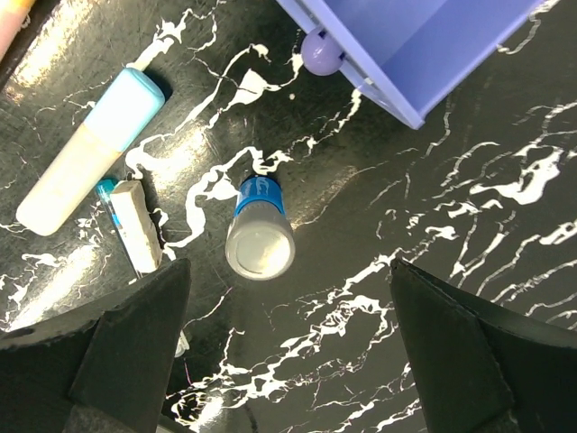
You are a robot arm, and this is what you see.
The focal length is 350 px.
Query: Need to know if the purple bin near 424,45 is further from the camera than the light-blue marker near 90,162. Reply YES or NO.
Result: NO
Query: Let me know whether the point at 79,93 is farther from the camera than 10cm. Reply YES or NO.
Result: YES
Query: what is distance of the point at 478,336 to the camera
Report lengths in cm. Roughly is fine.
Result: Estimated at 8cm.
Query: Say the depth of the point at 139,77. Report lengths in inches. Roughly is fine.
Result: 7in or so.
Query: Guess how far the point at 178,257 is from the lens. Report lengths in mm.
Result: Depth: 238mm.
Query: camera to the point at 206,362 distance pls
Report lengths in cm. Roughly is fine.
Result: The camera is 29cm from the point at 206,362.
